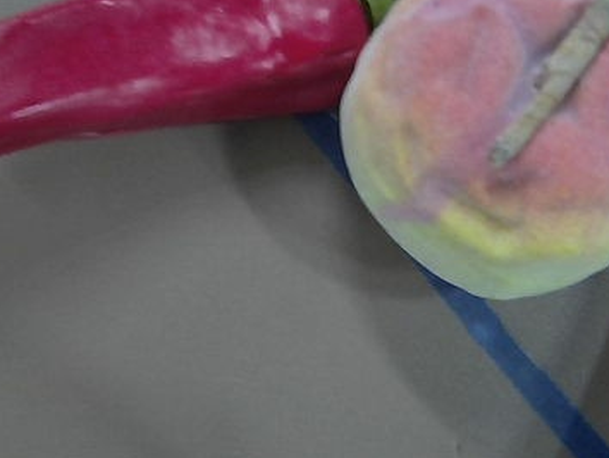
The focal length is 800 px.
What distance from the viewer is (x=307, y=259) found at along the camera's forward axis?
0.726 ft

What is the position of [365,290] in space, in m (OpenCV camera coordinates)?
(0.017, 0.017, 0.223)

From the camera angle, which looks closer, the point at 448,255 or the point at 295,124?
the point at 448,255

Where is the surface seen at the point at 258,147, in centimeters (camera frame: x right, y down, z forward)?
(-1.3, -2.3, 22.2)

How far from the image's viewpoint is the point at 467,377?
226 millimetres

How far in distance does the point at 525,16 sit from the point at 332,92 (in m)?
0.054

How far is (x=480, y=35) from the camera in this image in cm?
17.0

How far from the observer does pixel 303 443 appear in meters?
0.216

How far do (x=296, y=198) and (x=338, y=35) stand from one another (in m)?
0.049

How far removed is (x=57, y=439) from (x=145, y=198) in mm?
64

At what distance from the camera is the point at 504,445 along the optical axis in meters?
0.225

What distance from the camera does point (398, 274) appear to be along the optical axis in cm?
22.5

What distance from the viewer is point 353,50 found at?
0.197 meters

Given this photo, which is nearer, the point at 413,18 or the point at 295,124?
the point at 413,18

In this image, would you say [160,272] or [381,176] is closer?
[381,176]

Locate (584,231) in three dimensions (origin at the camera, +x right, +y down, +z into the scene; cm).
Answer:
(6.0, 0.1, 16.9)

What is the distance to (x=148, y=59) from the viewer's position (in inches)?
7.21

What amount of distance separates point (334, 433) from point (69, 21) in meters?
0.124

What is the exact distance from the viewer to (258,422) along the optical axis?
8.46 inches

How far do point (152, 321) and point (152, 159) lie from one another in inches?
1.69

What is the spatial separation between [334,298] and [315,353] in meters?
0.016
